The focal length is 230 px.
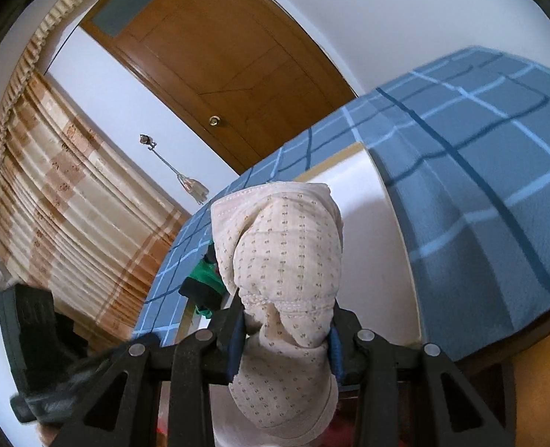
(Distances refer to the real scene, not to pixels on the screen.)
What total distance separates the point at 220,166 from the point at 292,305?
138.8cm

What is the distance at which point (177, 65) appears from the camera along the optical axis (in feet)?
3.29

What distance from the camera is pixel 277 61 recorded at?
1.08 m

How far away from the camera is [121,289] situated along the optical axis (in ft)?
5.11

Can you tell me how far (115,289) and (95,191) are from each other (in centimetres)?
87.3

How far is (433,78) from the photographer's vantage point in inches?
12.26

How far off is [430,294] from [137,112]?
1554 millimetres

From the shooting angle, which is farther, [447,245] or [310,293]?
[447,245]

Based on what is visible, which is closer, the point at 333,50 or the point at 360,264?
the point at 360,264

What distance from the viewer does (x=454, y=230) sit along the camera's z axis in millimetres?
143

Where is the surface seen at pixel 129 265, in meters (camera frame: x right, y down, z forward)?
(-1.115, 0.310, 1.478)

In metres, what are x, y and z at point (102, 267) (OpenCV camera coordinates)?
(-1.399, 0.337, 1.442)

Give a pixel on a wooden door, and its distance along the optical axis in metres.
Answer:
(224,70), 1.071 metres

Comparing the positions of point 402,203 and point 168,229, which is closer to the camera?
point 402,203

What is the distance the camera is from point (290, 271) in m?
0.09

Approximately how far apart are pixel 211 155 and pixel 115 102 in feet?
2.52

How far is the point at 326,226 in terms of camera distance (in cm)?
10.5

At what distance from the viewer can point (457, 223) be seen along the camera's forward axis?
0.472ft
